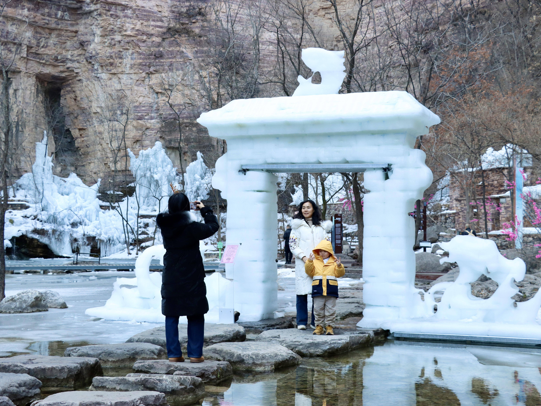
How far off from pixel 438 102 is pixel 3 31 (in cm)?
2837

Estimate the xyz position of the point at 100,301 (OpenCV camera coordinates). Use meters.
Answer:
(-3.44, 1.98, 10.87)

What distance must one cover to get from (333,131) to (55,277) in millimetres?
14812

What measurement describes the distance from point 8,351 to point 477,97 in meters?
25.4

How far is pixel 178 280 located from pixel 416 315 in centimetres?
356

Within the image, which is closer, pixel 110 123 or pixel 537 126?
pixel 537 126

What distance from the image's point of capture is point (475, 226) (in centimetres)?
2660

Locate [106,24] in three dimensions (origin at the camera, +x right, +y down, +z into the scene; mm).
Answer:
(-11362, -12416, 37282)

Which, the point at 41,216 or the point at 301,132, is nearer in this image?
the point at 301,132

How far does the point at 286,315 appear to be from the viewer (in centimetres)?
826

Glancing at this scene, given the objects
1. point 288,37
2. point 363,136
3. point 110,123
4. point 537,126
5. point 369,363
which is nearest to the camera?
point 369,363

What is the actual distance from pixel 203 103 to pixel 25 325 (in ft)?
93.0

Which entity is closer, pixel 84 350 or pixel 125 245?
pixel 84 350

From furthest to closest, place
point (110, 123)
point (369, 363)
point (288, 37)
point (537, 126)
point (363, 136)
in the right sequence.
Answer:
1. point (110, 123)
2. point (288, 37)
3. point (537, 126)
4. point (363, 136)
5. point (369, 363)

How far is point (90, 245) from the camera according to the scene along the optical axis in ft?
105

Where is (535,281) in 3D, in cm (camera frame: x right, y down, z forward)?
(488, 145, 984)

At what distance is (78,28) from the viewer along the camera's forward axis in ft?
124

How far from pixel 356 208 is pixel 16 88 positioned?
27348 mm

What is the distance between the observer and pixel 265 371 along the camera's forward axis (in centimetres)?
502

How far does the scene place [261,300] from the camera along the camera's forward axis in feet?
24.4

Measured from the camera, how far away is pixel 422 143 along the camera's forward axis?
22.6 meters

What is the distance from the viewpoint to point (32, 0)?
36.2m

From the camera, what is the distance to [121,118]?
1463 inches
